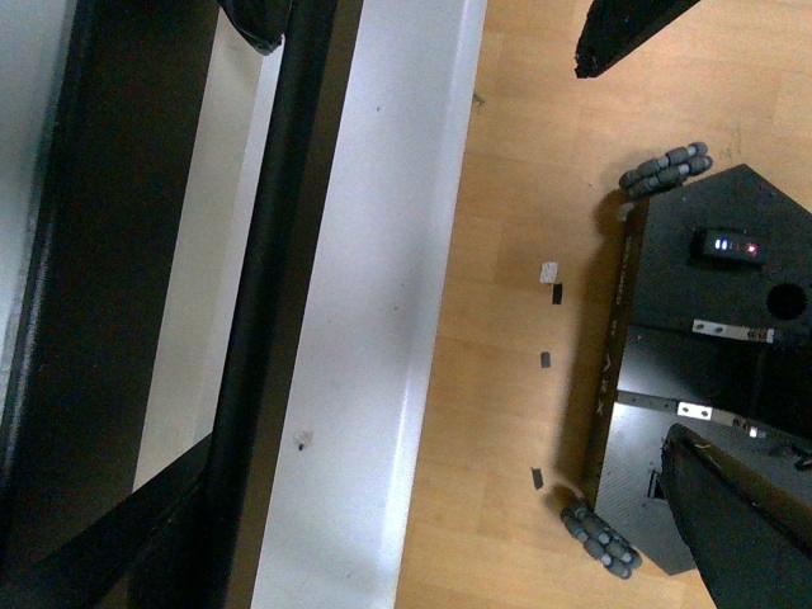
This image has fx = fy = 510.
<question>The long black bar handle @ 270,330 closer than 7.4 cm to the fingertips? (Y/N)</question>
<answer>Y.</answer>
